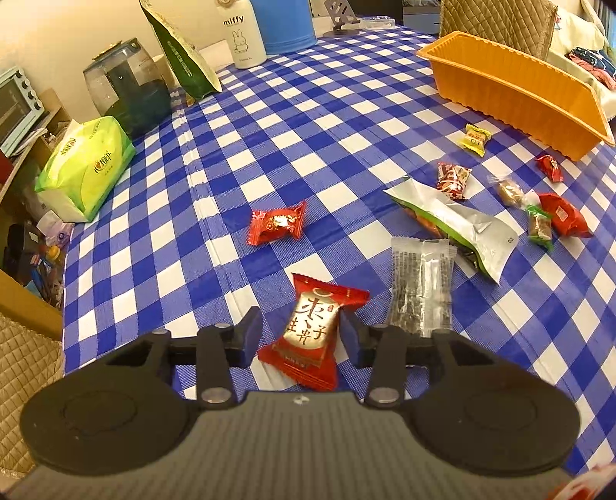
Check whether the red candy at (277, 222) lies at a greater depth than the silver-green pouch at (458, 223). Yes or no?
Yes.
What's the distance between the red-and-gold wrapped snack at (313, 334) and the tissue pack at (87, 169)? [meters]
0.342 m.
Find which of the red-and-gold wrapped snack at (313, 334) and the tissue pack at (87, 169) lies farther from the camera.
The tissue pack.
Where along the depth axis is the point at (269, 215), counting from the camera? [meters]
0.233 m.
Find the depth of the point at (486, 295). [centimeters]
17.4 cm.
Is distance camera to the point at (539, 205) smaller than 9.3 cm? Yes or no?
No.
